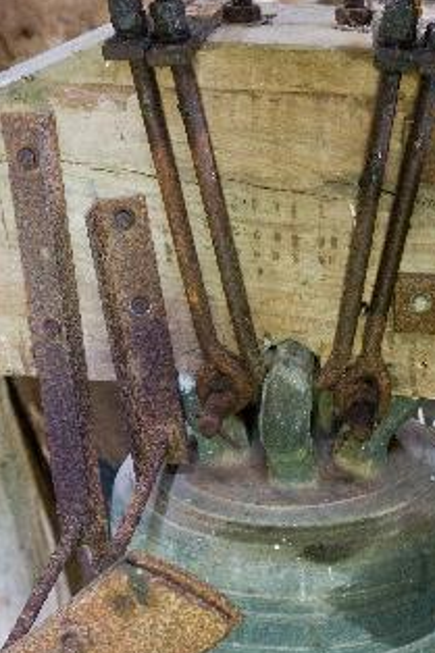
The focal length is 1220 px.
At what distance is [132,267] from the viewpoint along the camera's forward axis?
3.31 feet

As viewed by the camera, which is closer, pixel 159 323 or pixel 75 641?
pixel 75 641

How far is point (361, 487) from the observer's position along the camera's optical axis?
106 centimetres

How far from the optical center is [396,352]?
3.35 ft

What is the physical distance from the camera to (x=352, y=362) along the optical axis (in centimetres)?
101

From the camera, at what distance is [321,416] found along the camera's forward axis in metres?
1.05

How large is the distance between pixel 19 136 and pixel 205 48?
162mm

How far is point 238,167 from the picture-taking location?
0.98 m

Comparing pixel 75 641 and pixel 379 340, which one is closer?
pixel 75 641

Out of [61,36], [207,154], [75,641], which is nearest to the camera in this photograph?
[75,641]

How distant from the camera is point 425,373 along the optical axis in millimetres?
1024

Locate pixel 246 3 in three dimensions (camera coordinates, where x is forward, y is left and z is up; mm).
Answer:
(1032, -26, 259)

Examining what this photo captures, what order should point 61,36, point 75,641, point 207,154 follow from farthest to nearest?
point 61,36 → point 207,154 → point 75,641

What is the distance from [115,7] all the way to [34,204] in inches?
6.5

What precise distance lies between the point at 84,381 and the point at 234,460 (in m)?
0.15

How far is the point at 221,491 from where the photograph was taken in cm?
106

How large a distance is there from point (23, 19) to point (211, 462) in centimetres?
124

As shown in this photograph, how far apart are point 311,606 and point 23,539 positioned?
1.17m

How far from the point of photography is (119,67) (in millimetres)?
981

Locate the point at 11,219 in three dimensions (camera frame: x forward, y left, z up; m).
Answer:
(1.04, 0.17, 0.09)

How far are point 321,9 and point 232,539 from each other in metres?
0.48

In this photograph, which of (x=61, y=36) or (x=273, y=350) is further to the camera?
(x=61, y=36)

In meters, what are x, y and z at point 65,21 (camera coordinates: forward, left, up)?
(2.13, 0.25, 0.50)
